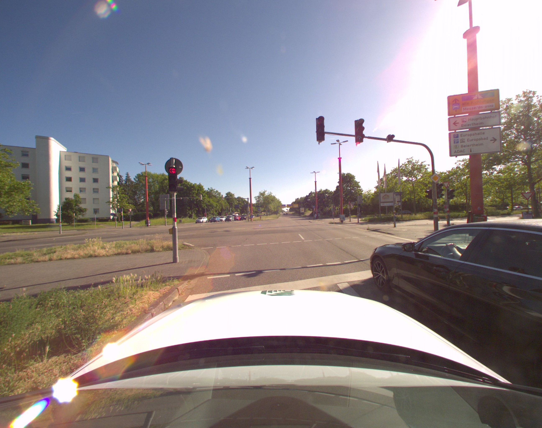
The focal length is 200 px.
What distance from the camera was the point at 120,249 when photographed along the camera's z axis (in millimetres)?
9284

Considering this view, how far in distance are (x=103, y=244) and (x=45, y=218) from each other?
195 feet

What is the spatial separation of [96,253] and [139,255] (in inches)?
76.9

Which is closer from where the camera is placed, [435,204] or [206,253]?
[206,253]

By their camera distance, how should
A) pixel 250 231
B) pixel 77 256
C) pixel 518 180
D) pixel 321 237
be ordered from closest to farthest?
1. pixel 77 256
2. pixel 321 237
3. pixel 250 231
4. pixel 518 180

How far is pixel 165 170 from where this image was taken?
691 centimetres

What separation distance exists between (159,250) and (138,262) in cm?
242

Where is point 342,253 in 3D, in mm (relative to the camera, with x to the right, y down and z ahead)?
(2617, 1544, 7797)

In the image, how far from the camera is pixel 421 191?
36.2 metres

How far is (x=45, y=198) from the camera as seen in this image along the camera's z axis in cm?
4757

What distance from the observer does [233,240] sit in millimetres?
12399

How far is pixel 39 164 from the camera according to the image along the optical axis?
47295mm

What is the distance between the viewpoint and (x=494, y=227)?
209 cm

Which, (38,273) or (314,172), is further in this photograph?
(314,172)

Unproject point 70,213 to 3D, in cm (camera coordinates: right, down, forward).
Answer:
(-4271, 3, 4239)

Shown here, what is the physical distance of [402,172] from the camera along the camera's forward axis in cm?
3674

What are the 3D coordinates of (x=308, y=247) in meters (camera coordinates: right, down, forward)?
(1.55, 1.57, 9.22)

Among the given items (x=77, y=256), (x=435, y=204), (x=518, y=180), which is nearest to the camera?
(x=77, y=256)

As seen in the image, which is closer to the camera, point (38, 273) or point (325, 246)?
point (38, 273)

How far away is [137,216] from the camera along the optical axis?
56984mm

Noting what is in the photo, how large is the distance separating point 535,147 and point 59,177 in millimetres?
90454

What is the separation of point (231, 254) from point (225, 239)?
5179 mm

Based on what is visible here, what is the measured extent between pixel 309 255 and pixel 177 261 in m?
4.62
